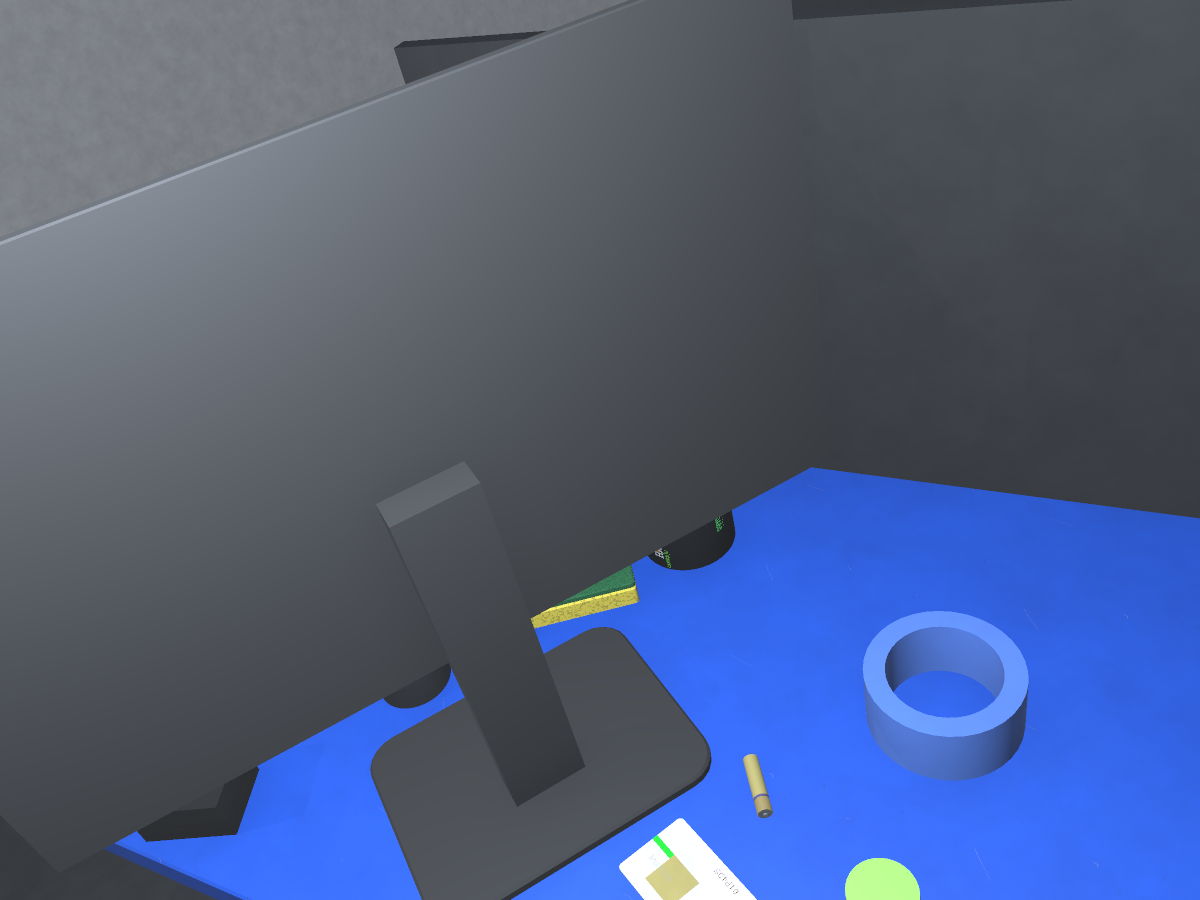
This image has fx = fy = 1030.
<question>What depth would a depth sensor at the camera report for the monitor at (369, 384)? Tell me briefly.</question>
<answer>54.0 centimetres or so.</answer>
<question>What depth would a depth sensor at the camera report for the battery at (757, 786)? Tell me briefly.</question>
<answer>69.3 centimetres or so.</answer>
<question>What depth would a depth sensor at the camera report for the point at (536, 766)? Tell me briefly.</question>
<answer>70.9 centimetres or so.</answer>
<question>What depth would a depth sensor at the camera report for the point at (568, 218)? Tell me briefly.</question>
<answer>54.8 centimetres or so.</answer>
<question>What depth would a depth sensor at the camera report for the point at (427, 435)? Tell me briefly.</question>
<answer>57.2 centimetres or so.</answer>
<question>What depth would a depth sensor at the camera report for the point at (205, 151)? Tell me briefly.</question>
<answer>384.1 centimetres or so.</answer>
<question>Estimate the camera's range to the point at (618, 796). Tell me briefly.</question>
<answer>About 71.0 centimetres.</answer>
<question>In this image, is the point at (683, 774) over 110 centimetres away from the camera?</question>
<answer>no</answer>
